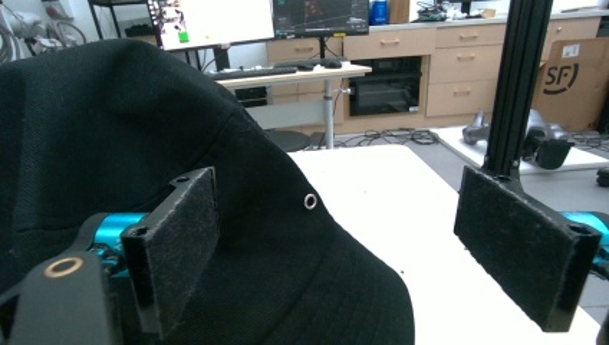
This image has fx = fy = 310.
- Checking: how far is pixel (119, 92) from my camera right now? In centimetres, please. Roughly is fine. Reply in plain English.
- Pixel (119, 92) sits 14cm from the camera.
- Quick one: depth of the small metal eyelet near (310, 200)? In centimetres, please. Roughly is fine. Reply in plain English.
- The z-distance from the camera to the small metal eyelet near (310, 200) is 16cm.
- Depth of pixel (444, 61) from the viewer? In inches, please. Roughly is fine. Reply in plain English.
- The distance from the camera to pixel (444, 61) is 101in.
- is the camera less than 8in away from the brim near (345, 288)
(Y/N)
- Y
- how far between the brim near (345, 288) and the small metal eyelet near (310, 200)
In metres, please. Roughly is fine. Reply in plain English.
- The actual distance between the brim near (345, 288) and the small metal eyelet near (310, 200) is close to 0.05m.
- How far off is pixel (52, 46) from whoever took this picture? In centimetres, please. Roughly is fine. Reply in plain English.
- The camera sees pixel (52, 46) at a depth of 265cm.
